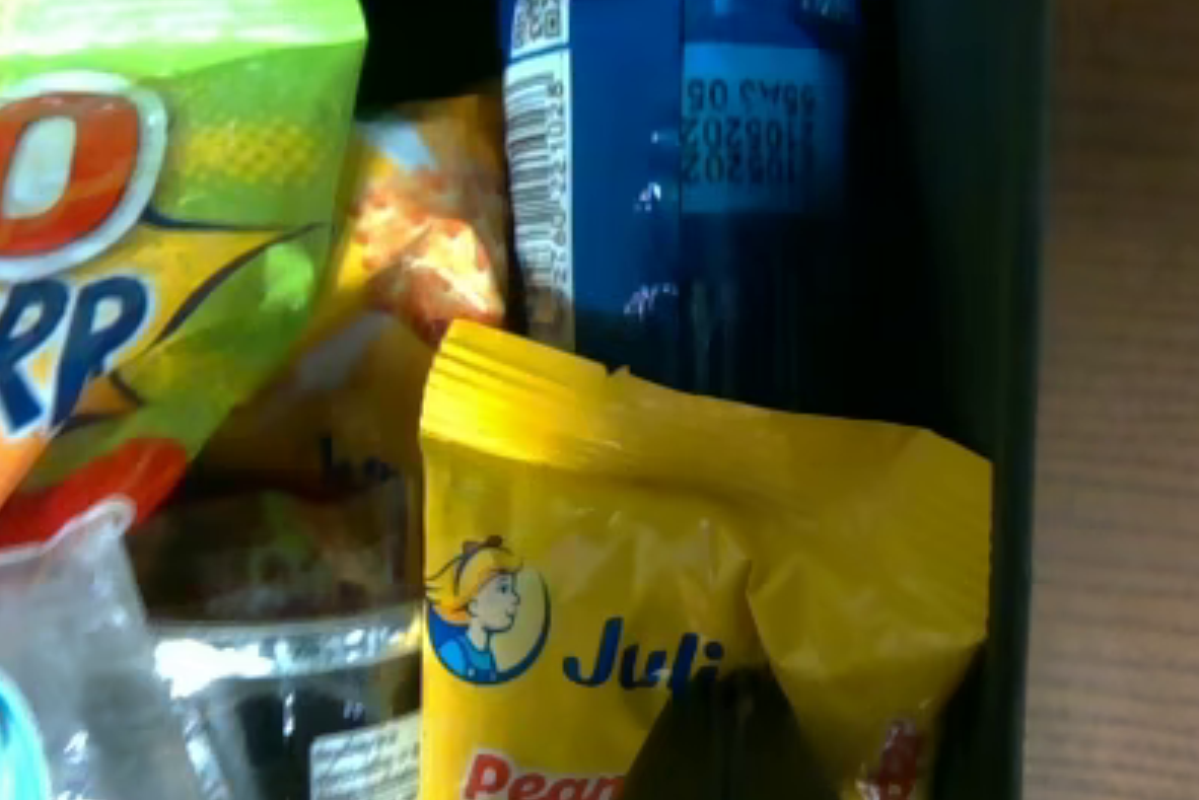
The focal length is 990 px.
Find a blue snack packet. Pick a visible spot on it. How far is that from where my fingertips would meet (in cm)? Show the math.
Where the fingertips would meet: pixel (710, 759), depth ≈ 9.5 cm
Blue snack packet: pixel (683, 53), depth ≈ 10.2 cm
Ahead = object depth - fingertip depth = 10.2 - 9.5 = 0.7 cm
Right of the fingertips ≈ -0.3 cm
Down from the fingertips ≈ -7.0 cm
Straight-line distance = √(ahead² + right² + down²) = √(0.7² + (-0.3)² + (-7.0)²) = 7.0 cm
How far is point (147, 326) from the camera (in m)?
0.092
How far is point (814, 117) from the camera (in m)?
0.105
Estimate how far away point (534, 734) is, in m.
0.092
